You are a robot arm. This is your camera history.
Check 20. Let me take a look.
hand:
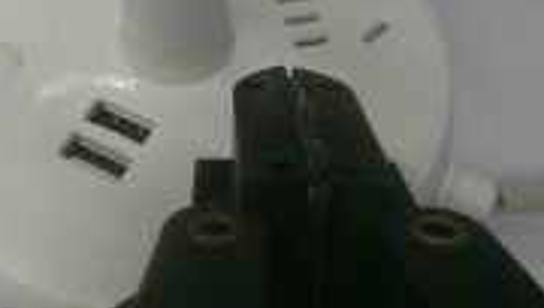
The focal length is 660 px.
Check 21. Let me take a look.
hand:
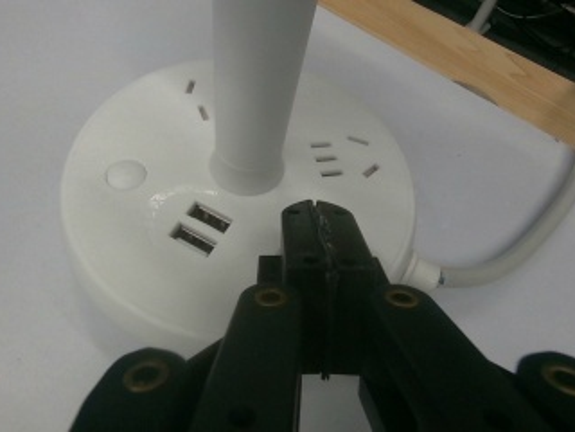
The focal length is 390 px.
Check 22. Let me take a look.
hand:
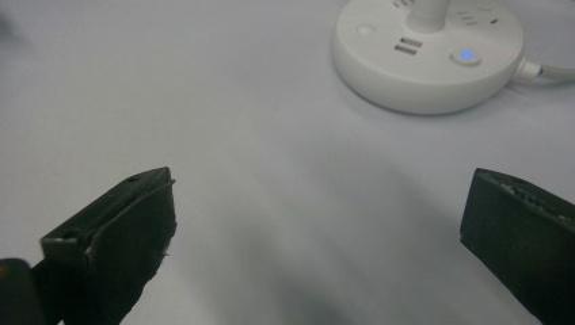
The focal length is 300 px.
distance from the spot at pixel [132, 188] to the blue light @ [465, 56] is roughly 18.5 centimeters
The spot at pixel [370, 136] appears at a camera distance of 18.3 centimeters.
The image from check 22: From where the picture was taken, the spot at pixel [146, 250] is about 7.3 centimeters away.
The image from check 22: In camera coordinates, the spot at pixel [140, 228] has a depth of 7.1 centimeters.
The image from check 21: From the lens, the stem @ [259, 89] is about 9.3 centimeters away.
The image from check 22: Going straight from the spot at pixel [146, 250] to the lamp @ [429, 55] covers 17.9 centimeters.
